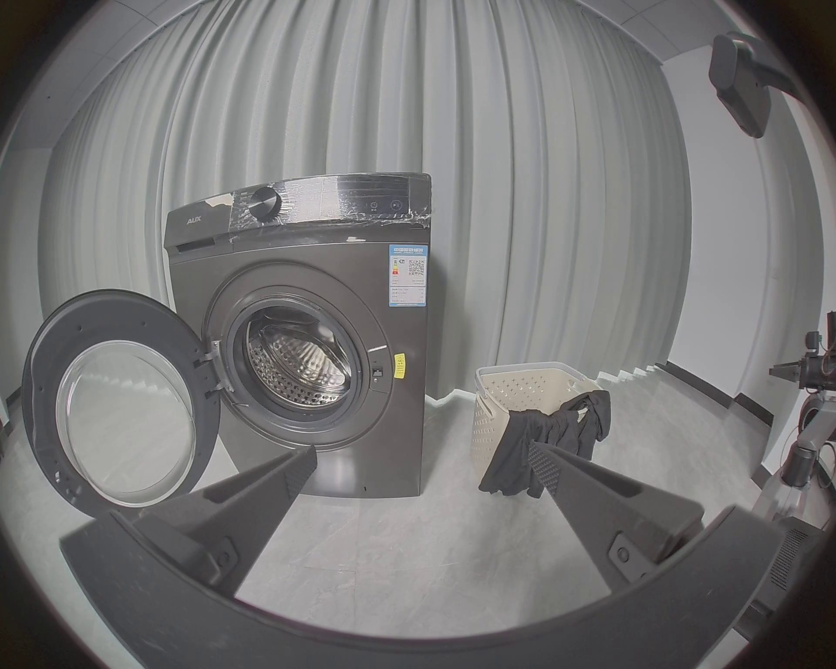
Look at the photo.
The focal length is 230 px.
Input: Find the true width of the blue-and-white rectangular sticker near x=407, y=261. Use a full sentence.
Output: To fit around the blue-and-white rectangular sticker near x=407, y=261, the fingers should spread 2.6 in.
